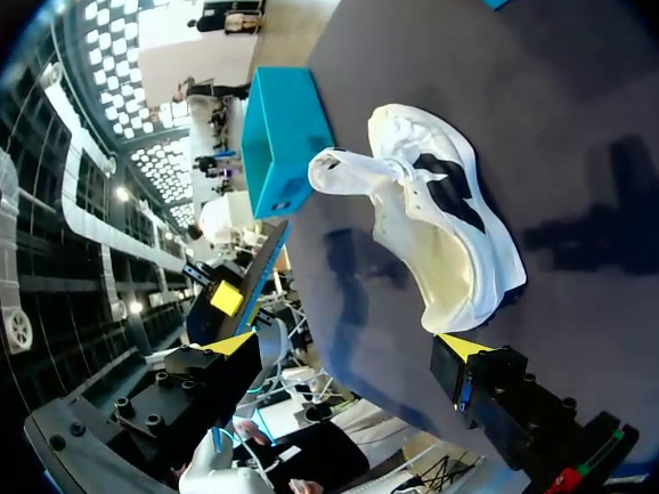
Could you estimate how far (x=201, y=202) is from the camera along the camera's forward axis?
674.3 cm

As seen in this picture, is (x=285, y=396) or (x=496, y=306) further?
(x=285, y=396)

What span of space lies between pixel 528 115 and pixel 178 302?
327.19 inches

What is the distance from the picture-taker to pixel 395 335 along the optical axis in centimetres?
43.9

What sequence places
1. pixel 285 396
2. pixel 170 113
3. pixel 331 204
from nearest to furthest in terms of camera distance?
pixel 331 204, pixel 285 396, pixel 170 113

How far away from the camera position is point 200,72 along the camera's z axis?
12.615 feet

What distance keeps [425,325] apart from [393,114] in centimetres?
23.7

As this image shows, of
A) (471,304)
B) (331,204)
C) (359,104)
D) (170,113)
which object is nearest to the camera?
(471,304)

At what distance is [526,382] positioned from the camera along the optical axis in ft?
0.16

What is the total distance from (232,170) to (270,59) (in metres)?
3.79

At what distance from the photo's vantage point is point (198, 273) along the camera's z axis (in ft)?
0.86

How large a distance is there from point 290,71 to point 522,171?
563mm

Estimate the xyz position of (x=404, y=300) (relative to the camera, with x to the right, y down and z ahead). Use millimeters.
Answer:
(129, 93, 395)

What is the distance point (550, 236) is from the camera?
0.16 metres

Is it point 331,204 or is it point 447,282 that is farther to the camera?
point 331,204

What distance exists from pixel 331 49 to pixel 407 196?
454mm

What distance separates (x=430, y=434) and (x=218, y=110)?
7882 millimetres

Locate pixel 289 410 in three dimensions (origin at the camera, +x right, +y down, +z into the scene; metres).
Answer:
(-0.772, 2.881, 3.513)

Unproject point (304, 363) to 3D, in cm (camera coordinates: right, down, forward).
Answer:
(-50.8, 226.6, 429.5)

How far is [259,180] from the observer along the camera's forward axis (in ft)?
2.55

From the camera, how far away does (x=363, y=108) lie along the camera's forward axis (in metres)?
0.37

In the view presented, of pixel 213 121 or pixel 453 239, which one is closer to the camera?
pixel 453 239

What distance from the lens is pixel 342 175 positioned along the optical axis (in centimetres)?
23.7
